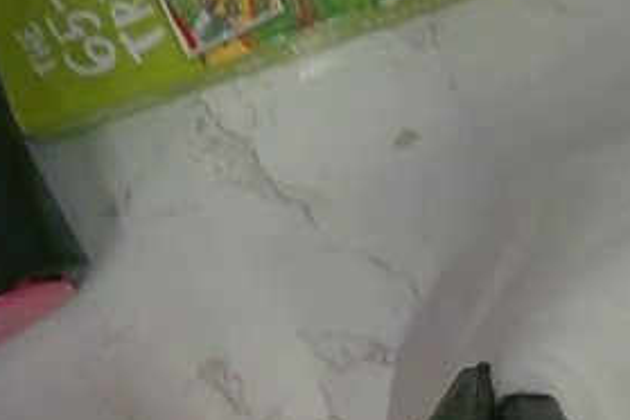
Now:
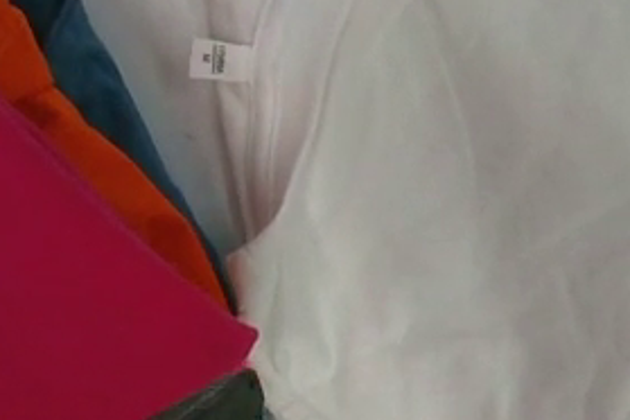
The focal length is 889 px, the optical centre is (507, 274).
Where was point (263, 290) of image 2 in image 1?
out of view
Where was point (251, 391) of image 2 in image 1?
on the gripper
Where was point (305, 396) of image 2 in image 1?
out of view
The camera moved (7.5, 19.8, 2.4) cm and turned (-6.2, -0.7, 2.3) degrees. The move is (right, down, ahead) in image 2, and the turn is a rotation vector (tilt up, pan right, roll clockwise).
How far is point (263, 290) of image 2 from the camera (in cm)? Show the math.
In image 1: out of view, so can't triangulate
Depth ≈ 32.2 cm
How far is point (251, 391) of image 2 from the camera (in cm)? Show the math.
In image 1: it moves with the camera, so can't triangulate
Depth ≈ 14.2 cm
